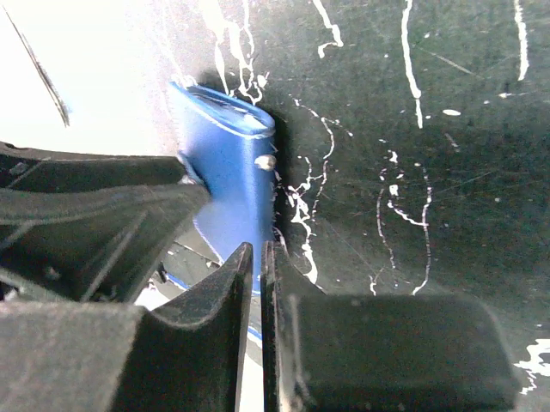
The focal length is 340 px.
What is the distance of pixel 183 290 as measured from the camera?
388 millimetres

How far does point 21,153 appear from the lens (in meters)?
0.153

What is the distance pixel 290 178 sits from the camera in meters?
0.166

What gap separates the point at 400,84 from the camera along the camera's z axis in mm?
108

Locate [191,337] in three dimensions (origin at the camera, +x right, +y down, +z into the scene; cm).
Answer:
(-1.1, 1.7, 4.5)

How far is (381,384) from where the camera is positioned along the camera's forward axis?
30mm

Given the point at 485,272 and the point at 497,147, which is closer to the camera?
the point at 497,147

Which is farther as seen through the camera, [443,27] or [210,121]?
[210,121]

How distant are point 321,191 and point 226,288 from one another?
8.1 cm

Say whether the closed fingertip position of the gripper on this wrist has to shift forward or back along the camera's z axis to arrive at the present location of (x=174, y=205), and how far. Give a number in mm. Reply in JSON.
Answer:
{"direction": "forward", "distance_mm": 22}

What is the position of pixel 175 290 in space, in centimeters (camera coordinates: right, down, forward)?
(-12.2, 9.9, 41.2)

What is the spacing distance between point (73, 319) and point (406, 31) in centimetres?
10.9

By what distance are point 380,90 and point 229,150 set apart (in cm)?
6.9

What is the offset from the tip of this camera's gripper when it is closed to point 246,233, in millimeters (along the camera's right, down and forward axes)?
(-7, -4, 23)

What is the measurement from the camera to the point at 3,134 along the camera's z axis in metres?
0.575

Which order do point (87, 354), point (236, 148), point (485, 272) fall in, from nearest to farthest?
point (87, 354) → point (485, 272) → point (236, 148)

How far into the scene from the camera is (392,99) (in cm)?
11.2

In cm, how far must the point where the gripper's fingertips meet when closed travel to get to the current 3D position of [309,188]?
3.8

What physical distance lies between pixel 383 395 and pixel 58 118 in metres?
0.442

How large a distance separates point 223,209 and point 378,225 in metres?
0.081

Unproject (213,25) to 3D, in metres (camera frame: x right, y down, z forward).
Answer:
(-0.028, -0.082, 0.150)

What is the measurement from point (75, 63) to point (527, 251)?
12.76 inches

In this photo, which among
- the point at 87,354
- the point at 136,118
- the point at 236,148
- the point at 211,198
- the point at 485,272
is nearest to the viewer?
the point at 87,354

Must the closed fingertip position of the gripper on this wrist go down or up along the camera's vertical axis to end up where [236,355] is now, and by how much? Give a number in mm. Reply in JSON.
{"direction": "down", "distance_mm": 21}

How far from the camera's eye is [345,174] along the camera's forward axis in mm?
142

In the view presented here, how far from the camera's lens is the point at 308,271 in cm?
19.6
